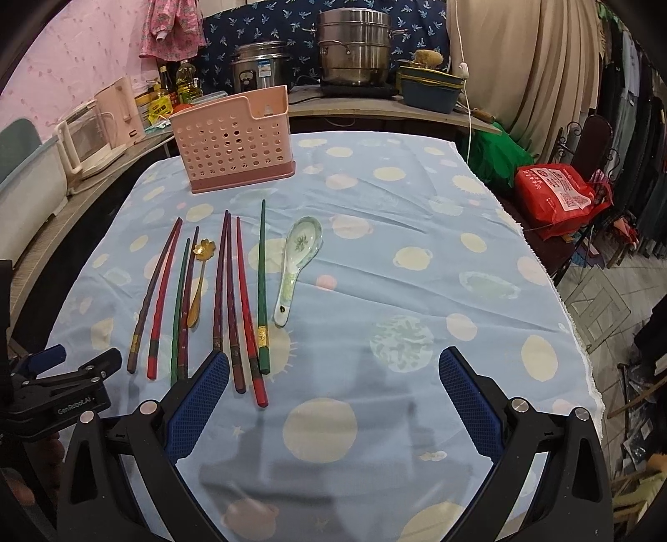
Find a rice cooker. Give the pixel, then the depth in cm.
x=258, y=71, 71.4 cm
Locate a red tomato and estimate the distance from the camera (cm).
I don't see a red tomato.
Locate a white ceramic spoon and estimate the distance from the camera (cm).
x=298, y=267, 25.6 cm
